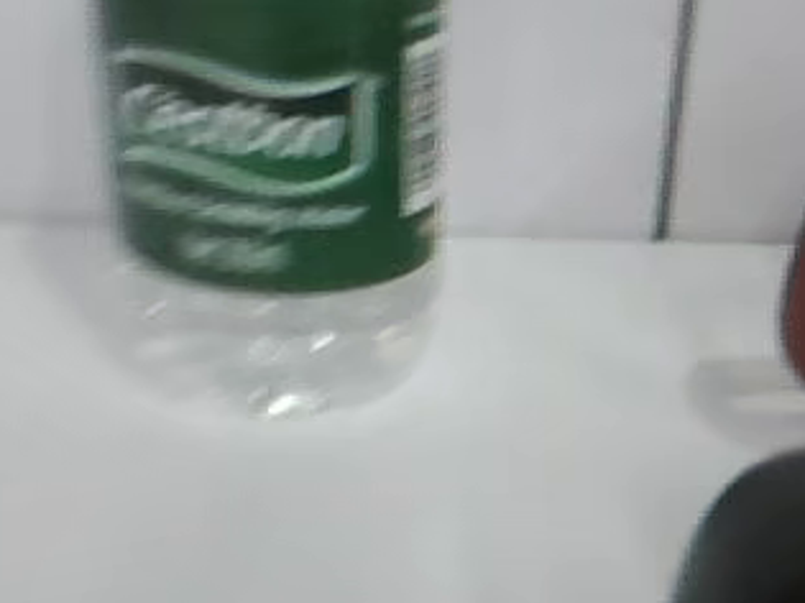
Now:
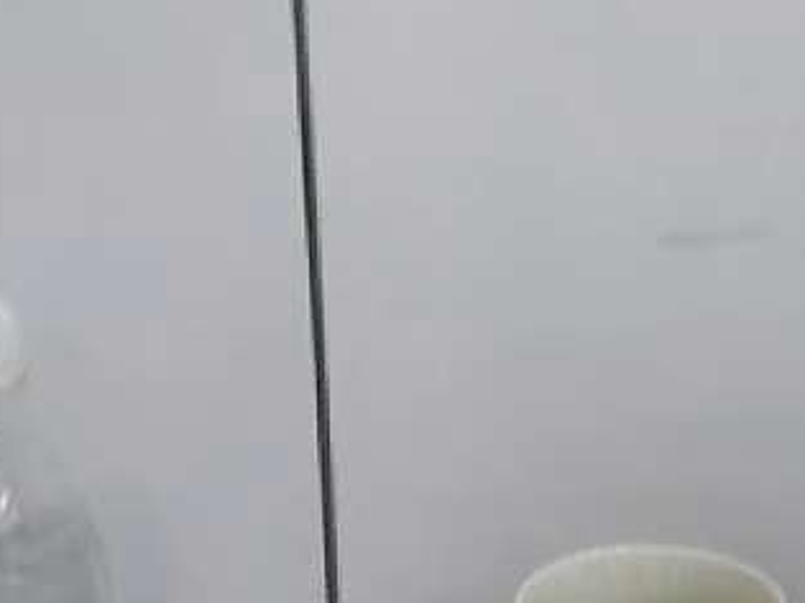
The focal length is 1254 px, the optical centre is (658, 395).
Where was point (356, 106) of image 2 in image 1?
out of view
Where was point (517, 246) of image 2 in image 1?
out of view
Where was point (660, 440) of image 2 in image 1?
out of view
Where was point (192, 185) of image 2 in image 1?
out of view
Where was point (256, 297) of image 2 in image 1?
out of view
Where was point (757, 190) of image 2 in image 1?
out of view
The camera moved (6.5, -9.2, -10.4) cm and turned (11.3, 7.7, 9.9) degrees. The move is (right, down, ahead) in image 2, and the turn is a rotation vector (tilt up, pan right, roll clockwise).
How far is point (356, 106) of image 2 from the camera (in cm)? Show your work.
In image 1: out of view, so can't triangulate
Depth: about 38.8 cm
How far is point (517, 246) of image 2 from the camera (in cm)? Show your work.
In image 1: out of view, so can't triangulate
Depth: about 42.2 cm
